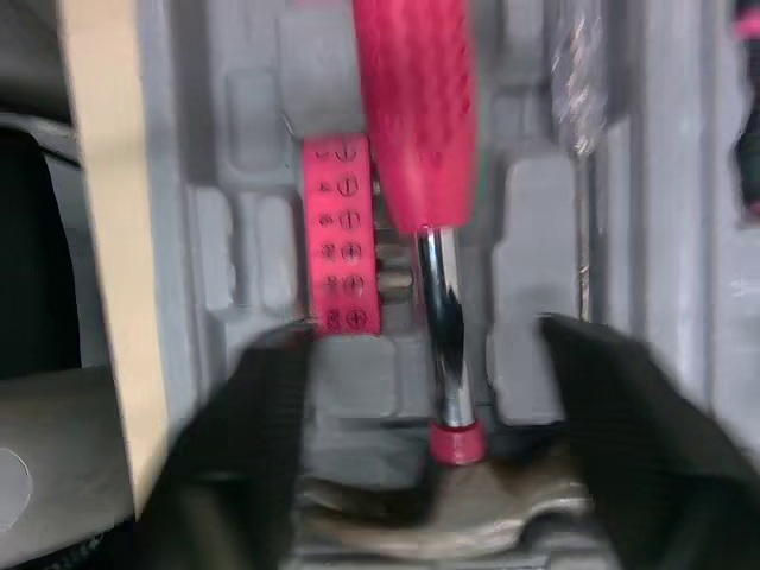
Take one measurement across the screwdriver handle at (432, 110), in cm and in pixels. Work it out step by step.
Physical span ≈ 2.3 cm
Opposite edges: (367, 118), (475, 106)
Span in the image = sqrt((475 - 367)^2 + (118 - 106)^2) = 109 px
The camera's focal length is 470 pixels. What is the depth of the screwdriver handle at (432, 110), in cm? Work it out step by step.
Depth = focal length * physical span / span in the image = 470 * 2.3 / 109 = 9.9 cm
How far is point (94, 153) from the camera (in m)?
0.133
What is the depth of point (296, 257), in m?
0.117
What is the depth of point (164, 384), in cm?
13.5
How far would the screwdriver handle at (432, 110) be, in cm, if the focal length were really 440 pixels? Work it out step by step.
Depth = focal length * physical span / span in the image = 440 * 2.3 / 109 = 9.3 cm
